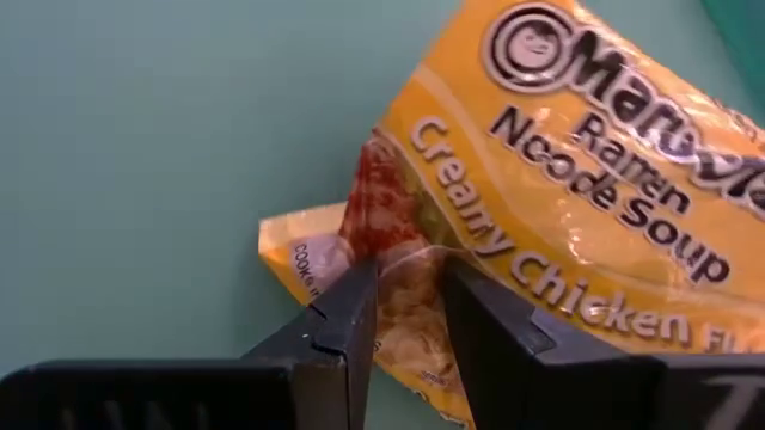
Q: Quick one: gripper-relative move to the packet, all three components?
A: Right by 0.031 m, then up by 0.034 m, then back by 0.005 m
